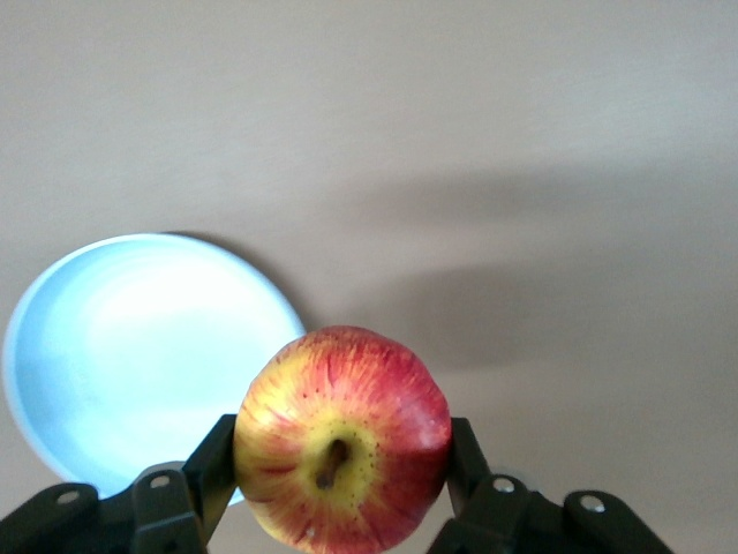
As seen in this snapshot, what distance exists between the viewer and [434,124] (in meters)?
0.28

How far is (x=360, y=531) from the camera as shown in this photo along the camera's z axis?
0.13 m

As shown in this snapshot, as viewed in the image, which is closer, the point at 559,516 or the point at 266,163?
the point at 559,516

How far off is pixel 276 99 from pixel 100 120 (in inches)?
4.41

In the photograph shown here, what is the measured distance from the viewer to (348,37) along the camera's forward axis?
272mm

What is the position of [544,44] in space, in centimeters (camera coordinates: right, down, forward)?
(10.6, -14.7, 27.4)

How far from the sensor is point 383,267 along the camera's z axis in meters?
0.30

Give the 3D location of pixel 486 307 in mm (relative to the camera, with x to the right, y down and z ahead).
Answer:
(78, 18, 310)

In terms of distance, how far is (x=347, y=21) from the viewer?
0.885 feet

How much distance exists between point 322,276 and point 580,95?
20.2 centimetres

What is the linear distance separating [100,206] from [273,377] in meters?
0.23

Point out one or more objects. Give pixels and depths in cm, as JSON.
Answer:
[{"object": "blue plate", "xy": [140, 357], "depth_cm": 30.8}, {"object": "apple", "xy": [341, 438], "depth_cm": 12.9}]

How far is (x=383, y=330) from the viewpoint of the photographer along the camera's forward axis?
31.2 centimetres

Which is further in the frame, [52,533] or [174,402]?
[174,402]

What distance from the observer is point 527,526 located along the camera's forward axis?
0.10 meters

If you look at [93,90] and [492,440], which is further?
[492,440]

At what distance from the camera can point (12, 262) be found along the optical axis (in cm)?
29.9

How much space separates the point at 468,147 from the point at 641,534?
23.9 cm
